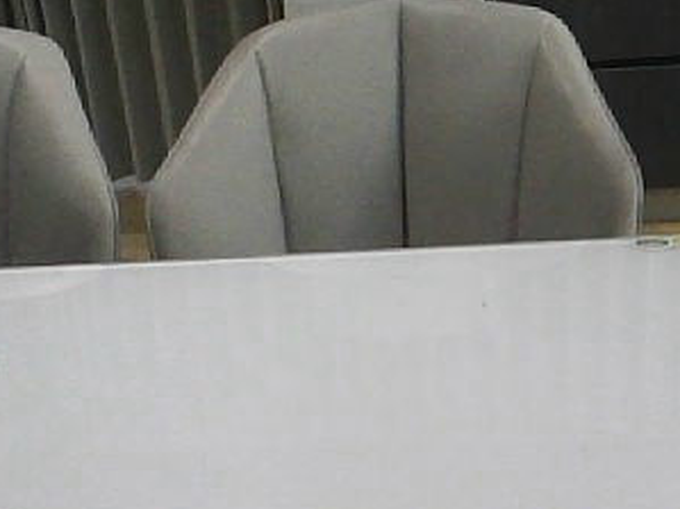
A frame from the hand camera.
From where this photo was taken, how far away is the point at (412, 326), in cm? 74.0 cm
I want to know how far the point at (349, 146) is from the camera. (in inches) 46.3 in
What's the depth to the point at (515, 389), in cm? 63.1 cm
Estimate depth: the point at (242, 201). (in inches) 45.1 in
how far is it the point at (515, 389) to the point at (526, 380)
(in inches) 0.6 in
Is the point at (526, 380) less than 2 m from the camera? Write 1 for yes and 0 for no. 1
